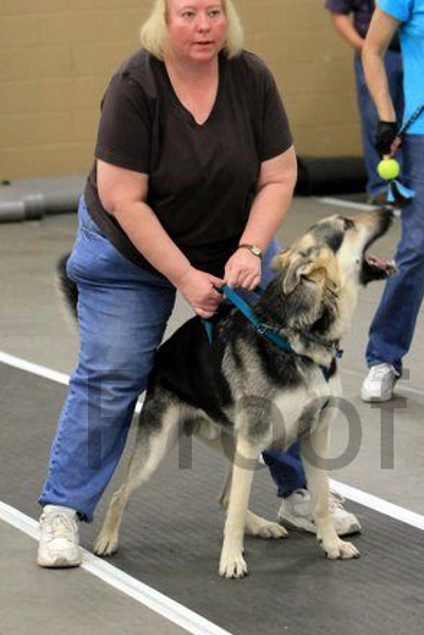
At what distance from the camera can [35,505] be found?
30.5ft

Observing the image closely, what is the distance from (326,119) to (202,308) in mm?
13170

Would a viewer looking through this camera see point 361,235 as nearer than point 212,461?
Yes

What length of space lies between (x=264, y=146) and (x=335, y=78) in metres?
12.8

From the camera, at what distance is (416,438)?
10.4 metres

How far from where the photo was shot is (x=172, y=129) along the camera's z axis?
7.95 m

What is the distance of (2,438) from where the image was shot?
1060 centimetres

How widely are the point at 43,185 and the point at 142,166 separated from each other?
1136cm

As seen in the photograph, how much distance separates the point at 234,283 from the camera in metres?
8.01

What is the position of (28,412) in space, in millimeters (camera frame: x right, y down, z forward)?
(-760, 391, 11198)

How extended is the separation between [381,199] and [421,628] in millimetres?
10957

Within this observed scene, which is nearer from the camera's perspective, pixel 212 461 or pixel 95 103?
pixel 212 461

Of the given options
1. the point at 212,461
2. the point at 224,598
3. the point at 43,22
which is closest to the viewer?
the point at 224,598

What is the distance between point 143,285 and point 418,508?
1436 millimetres

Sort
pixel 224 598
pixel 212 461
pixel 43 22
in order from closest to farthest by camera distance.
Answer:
pixel 224 598, pixel 212 461, pixel 43 22

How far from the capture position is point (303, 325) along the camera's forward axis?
7.88m

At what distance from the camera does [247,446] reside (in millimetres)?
7909

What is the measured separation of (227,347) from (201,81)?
80cm

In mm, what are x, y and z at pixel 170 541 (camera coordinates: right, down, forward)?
(-132, 718, 8673)

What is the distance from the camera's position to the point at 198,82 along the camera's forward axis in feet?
26.4

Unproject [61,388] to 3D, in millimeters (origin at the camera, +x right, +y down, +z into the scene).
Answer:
(-657, 311, 11807)

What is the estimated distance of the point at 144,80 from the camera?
796 cm

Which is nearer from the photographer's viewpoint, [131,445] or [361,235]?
[361,235]
